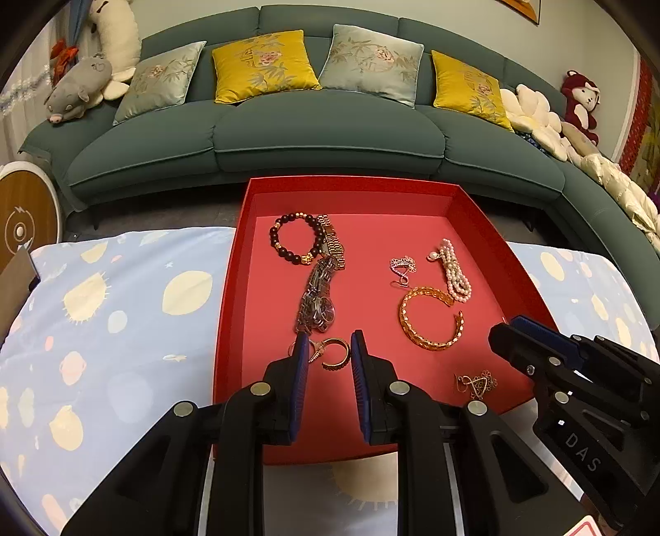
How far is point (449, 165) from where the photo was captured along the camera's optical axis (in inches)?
27.62

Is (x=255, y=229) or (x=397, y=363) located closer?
(x=397, y=363)

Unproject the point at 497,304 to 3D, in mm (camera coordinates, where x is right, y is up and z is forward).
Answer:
(163, -26, 213)

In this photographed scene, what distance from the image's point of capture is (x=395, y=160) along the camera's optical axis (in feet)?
2.24

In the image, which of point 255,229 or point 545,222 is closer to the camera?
point 255,229

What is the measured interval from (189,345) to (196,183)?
0.73m

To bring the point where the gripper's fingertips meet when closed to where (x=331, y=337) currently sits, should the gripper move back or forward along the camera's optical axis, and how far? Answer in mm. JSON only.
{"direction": "forward", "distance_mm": 53}

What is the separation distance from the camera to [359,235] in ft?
0.85

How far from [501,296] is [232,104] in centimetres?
101.8

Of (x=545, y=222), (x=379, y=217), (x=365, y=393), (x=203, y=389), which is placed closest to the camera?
(x=365, y=393)

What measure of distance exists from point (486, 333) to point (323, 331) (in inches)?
5.60

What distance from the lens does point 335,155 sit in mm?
661

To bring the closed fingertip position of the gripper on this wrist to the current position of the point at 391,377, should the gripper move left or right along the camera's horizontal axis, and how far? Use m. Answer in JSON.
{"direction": "right", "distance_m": 0.021}

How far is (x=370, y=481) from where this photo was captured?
4.64 inches

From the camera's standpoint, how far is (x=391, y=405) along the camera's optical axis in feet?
0.23

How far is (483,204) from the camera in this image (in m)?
1.10

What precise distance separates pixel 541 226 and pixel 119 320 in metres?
1.65

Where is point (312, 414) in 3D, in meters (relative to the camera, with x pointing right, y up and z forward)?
(-0.012, -0.088, 0.146)

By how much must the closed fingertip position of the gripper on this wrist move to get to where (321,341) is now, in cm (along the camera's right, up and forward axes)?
(-0.7, -1.1, 4.9)

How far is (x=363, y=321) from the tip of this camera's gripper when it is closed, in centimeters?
6.9

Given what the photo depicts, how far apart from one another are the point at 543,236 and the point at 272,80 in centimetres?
148.2

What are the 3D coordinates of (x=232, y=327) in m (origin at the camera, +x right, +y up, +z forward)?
(-0.063, -0.032, 0.151)

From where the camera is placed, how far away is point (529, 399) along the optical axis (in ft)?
0.47

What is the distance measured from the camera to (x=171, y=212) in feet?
2.91

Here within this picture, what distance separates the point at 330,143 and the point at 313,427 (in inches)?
26.64

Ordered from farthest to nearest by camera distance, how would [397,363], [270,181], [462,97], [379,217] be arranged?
[462,97] > [379,217] > [270,181] > [397,363]

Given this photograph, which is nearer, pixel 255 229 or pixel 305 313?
pixel 305 313
